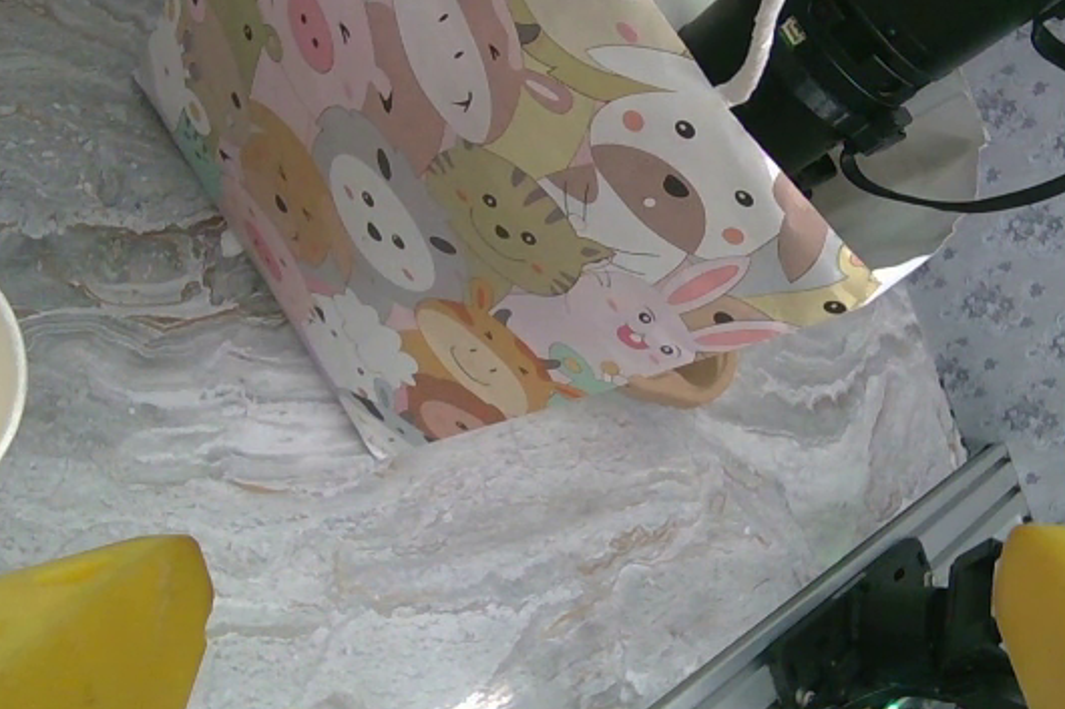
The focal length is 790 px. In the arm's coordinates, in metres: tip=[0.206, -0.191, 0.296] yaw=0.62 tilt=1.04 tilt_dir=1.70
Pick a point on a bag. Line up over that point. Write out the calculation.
Bag: pixel (477, 159)
Going straight down, the gripper lands at: (134, 605)
Error right in the image ≈ 0.026 m
Error up in the image ≈ 0.110 m
Image right, in the arm's axes = (cos(yaw), sin(yaw)) = (cos(0.62), sin(0.62)) = (0.814, 0.581)
Image up, in the arm's axes = (-sin(yaw), cos(yaw)) = (-0.581, 0.814)
Move = error right × image right + error up × image up = 0.026 × (0.814, 0.581) + 0.110 × (-0.581, 0.814) = (-0.043, 0.105) m
Goal = tip + move = (0.206, -0.191) + (-0.043, 0.105) = (0.163, -0.086) m
Distance to move = √((-0.043)² + 0.105²) = 0.113 m
Already lined up (within 0.02 m)? 0.113 ≥ 0.02, so no
